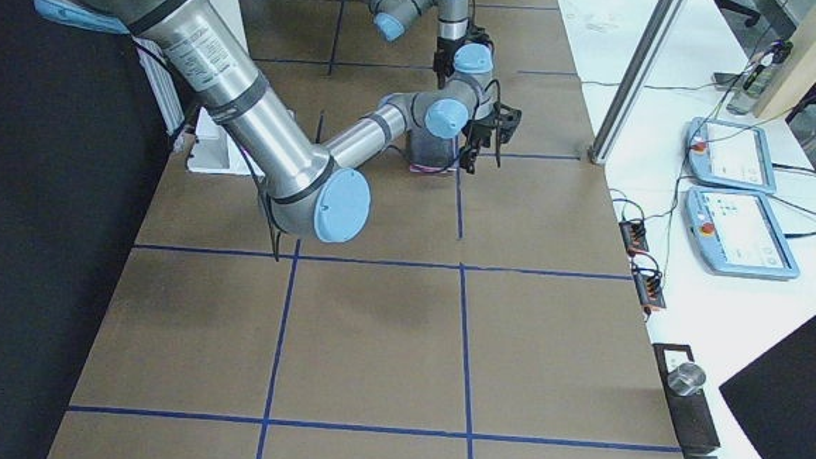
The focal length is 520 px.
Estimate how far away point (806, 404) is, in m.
0.822
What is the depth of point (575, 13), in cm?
209.5
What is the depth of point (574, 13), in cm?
209.5
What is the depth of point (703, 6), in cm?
214.0
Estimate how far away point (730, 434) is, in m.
1.110
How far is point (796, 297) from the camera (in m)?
1.308
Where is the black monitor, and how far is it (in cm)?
(774, 399), 88.2 cm
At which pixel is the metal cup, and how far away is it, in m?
(684, 379), 1.080 m
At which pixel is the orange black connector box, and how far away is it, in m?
(633, 231), 1.382 m
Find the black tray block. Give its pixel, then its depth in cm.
(691, 417), 106.6 cm
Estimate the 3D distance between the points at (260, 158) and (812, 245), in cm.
152.1
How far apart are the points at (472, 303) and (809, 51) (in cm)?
131.8
